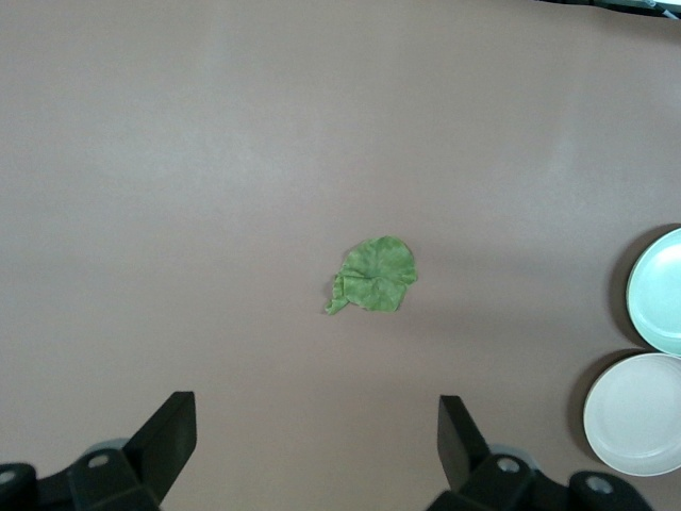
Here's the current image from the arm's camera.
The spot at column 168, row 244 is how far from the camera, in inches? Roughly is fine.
I'd say 24 inches.

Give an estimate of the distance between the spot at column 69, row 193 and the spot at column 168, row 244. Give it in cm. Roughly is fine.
Roughly 16 centimeters in a straight line.

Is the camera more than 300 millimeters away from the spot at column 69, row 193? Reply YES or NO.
YES.

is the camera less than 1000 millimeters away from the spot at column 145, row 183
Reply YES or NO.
YES.

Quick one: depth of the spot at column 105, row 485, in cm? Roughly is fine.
Approximately 10 centimeters.

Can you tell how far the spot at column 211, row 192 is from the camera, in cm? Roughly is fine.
That's 61 centimeters.

